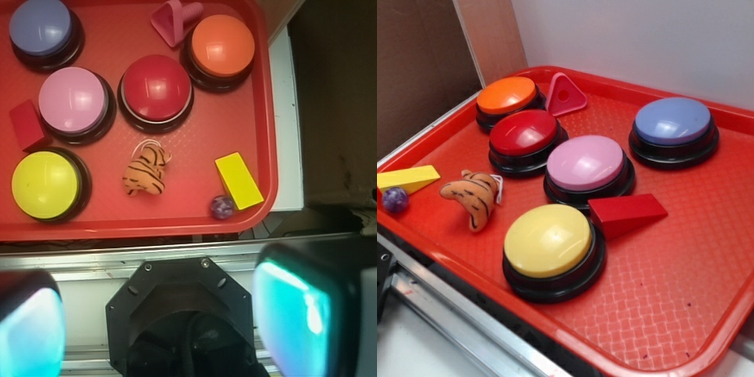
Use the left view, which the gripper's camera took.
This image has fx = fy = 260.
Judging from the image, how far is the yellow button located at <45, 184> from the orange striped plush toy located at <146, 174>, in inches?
Straight line: 4.0 in.
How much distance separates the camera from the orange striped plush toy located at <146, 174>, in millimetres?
The orange striped plush toy located at <146, 174> sits about 257 mm away.
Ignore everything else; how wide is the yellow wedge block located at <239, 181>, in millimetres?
My estimate is 33 mm.
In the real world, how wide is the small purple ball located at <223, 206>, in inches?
Looks like 1.0 in.
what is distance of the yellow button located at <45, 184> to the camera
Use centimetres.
Maybe 25.7 cm.
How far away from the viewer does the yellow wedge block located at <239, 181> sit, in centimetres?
That's 29.0 cm.
